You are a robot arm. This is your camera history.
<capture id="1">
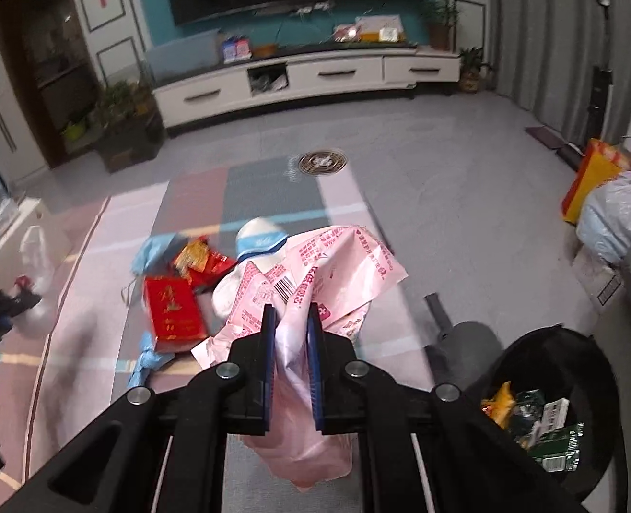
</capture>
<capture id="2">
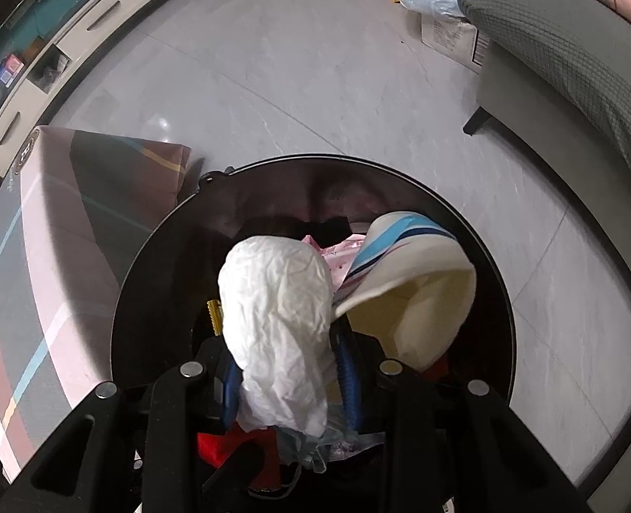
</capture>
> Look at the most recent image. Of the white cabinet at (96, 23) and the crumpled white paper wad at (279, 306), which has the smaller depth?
the crumpled white paper wad
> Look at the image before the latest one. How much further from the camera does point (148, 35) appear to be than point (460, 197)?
29cm
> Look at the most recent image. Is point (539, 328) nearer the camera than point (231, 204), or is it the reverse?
point (231, 204)
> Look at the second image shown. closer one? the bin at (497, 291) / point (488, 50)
the bin at (497, 291)
